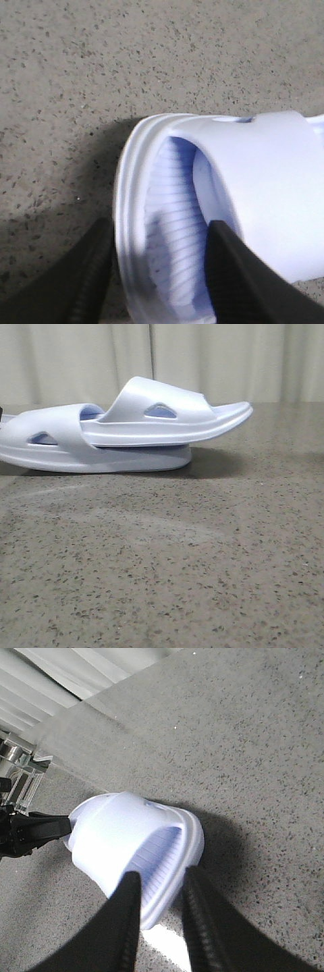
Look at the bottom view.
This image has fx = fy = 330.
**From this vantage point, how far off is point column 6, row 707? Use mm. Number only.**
1326

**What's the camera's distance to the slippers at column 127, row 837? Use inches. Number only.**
10.8

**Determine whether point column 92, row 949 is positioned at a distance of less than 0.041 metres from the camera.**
No

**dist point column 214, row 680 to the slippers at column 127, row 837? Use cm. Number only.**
27.5

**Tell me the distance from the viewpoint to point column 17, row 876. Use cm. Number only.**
70.7

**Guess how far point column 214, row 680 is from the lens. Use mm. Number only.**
440

